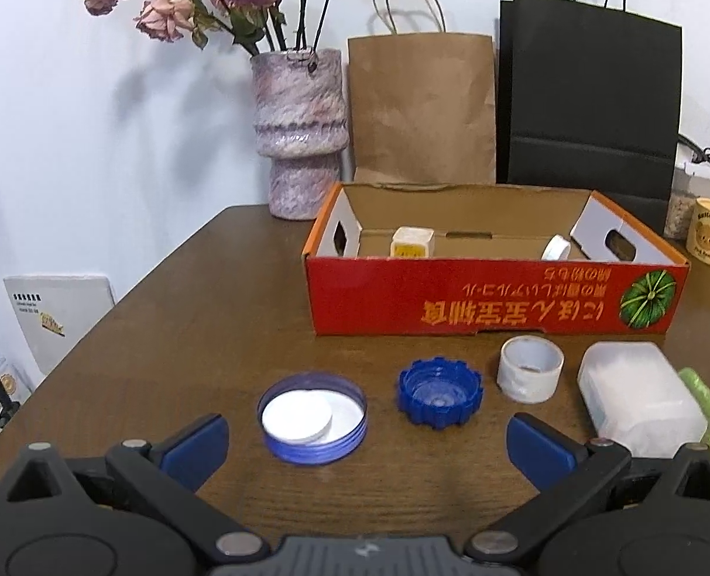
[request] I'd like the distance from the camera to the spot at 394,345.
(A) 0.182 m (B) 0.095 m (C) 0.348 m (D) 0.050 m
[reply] (C)
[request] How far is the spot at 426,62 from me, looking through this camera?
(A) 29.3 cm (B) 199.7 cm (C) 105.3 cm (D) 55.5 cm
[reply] (D)
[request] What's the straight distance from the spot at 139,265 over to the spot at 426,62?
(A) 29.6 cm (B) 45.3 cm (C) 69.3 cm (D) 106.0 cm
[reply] (C)
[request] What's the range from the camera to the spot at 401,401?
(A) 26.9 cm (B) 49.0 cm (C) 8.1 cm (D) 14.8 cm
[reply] (A)
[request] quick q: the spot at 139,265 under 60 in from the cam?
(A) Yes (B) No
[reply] (A)
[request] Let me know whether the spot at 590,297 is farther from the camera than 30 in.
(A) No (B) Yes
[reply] (A)
